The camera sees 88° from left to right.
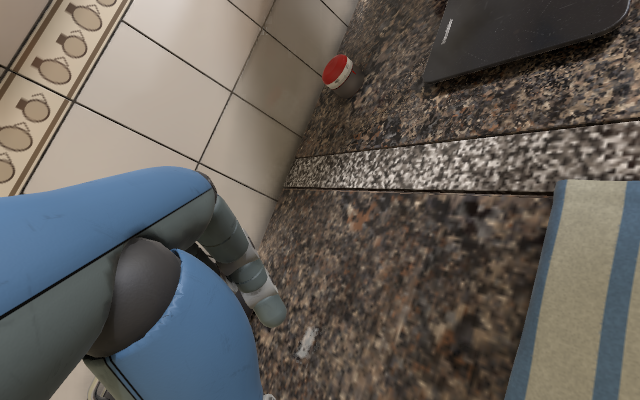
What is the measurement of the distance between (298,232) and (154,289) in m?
0.482

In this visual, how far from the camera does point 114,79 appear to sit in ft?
1.710

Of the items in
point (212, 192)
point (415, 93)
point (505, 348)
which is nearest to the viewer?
point (212, 192)

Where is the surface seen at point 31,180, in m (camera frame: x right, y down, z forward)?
(-0.407, -0.028, 0.469)

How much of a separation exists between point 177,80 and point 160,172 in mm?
497

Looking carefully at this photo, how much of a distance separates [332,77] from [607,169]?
0.437 meters

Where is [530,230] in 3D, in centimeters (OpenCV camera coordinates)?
(18.9, 2.7, 29.8)

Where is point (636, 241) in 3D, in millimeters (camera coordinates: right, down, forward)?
(223, 29, 234)

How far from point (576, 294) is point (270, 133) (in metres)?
0.563

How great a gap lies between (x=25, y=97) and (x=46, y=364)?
0.554 metres

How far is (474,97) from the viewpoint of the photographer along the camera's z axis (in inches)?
16.06

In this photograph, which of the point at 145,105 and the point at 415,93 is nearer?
the point at 415,93

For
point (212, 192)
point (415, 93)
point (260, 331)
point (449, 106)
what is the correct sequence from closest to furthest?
point (212, 192), point (449, 106), point (415, 93), point (260, 331)

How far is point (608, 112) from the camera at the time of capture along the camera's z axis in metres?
0.289

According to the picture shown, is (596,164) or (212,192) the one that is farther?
(596,164)

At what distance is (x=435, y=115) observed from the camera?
1.463ft

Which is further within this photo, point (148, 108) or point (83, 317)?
point (148, 108)

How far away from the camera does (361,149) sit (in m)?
0.542

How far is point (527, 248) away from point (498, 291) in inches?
1.80

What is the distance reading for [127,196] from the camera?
4.59 inches

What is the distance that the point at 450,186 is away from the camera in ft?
1.251

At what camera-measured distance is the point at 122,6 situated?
523 millimetres

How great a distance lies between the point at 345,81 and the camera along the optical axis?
0.605 metres
